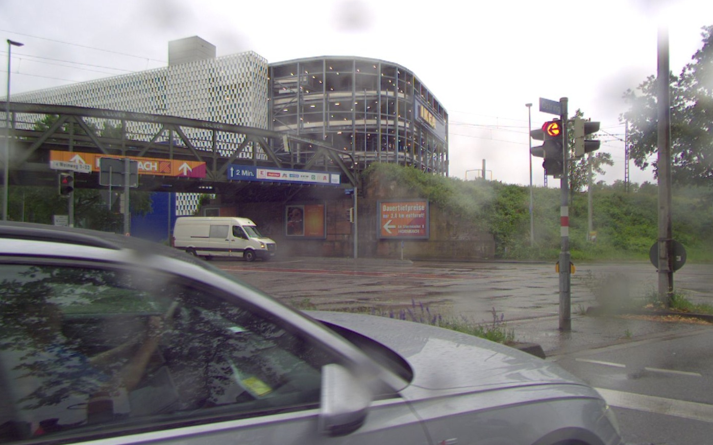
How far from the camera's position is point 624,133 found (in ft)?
196

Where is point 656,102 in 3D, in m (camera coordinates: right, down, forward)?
(5.57, -2.17, 9.75)

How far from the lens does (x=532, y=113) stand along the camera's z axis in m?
8.08

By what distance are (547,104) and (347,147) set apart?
7173 cm

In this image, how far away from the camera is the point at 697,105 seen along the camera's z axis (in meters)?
50.2

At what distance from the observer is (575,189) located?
1785 inches

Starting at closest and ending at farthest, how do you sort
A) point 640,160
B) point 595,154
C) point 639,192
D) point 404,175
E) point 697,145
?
point 404,175
point 595,154
point 697,145
point 640,160
point 639,192

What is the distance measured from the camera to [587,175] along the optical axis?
125 feet

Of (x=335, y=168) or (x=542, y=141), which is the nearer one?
(x=542, y=141)

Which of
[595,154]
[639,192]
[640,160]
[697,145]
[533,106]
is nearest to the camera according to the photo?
[533,106]

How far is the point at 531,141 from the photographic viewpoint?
26.6 feet

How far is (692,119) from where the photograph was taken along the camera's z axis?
49.3m

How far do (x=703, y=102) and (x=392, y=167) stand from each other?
32.5 m

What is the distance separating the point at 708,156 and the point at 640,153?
5696mm

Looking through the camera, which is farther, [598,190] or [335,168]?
[598,190]

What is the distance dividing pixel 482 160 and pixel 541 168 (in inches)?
1571

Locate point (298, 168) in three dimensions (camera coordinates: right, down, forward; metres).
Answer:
(-4.30, -3.77, 36.58)

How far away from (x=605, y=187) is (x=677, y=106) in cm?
1072

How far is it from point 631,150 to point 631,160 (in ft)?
3.93

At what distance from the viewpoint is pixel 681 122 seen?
4908 centimetres

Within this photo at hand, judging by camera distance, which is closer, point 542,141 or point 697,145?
point 542,141

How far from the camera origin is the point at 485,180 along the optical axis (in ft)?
150

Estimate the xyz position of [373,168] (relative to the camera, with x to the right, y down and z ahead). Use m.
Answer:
(1.24, -4.02, 39.06)
